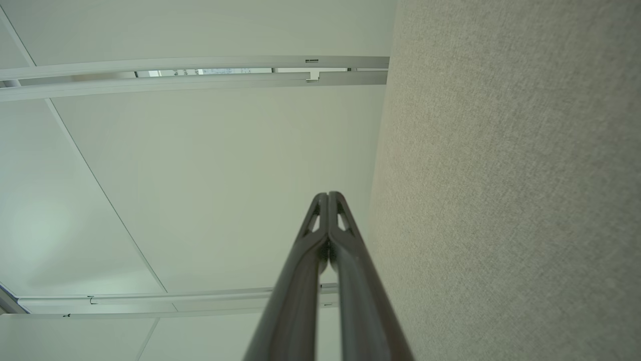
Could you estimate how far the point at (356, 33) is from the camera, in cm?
About 64.7 centimeters.
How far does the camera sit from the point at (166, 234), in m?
0.974 meters from the camera.
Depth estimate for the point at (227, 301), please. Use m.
Close to 1.174 meters.
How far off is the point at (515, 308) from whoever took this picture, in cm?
Around 16.1 centimeters.
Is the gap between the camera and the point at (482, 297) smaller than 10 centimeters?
Nope
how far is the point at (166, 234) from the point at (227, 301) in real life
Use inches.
Approximately 17.7 inches.
